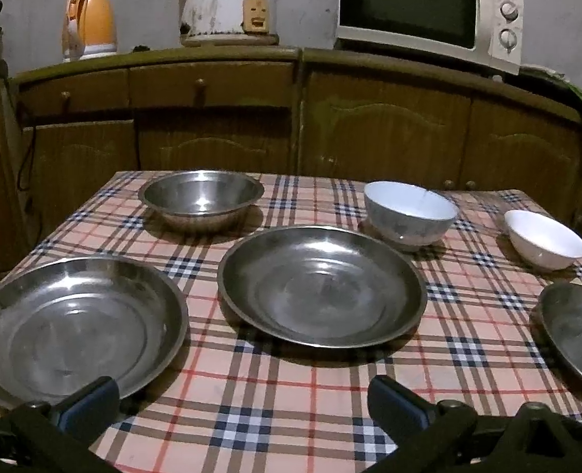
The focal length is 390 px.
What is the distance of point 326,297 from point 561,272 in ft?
1.30

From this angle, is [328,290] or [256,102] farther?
[256,102]

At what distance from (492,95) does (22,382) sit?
3.065ft

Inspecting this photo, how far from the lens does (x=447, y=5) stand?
2.369 feet

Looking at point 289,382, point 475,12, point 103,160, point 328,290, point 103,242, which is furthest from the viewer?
point 103,160

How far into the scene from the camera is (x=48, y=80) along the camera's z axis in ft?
2.55

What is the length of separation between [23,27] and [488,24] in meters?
1.59

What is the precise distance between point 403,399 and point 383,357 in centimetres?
21.8

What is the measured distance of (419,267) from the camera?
1.507ft

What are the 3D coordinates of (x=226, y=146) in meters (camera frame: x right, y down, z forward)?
(-0.140, -0.203, 0.848)

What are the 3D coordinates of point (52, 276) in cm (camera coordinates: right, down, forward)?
(-24.5, 3.5, 34.3)

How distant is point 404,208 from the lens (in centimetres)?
53.0

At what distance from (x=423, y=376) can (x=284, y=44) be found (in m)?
1.15

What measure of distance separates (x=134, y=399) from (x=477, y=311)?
0.35 metres

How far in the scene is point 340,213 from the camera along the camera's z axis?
0.57m

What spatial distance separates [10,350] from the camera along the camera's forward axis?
265 mm

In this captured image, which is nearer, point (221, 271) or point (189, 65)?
point (221, 271)

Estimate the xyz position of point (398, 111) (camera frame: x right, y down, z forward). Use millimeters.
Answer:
(232, -271, 778)

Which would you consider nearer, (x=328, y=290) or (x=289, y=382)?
(x=289, y=382)

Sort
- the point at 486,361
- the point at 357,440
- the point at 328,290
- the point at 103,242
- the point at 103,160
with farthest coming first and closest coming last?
1. the point at 103,160
2. the point at 103,242
3. the point at 328,290
4. the point at 486,361
5. the point at 357,440

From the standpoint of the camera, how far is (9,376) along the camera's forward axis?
23.9 cm

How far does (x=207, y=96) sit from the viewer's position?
30.53 inches

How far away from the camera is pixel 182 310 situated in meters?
0.32
